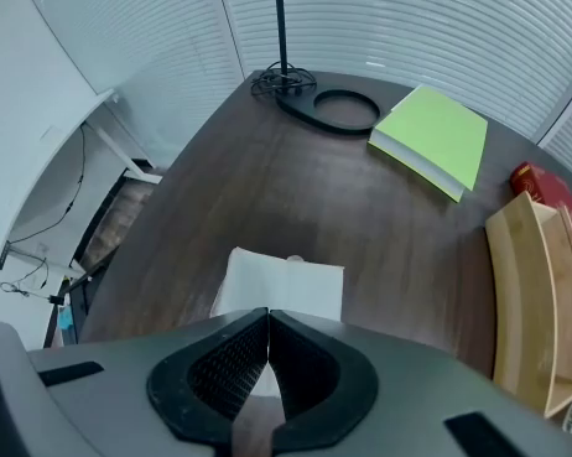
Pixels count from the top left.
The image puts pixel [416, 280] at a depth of 17.2 centimeters.
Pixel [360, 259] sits 18.7 centimeters from the camera.
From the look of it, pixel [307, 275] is 18.5 centimeters from the camera.
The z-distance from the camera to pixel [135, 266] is 19.9 centimeters.
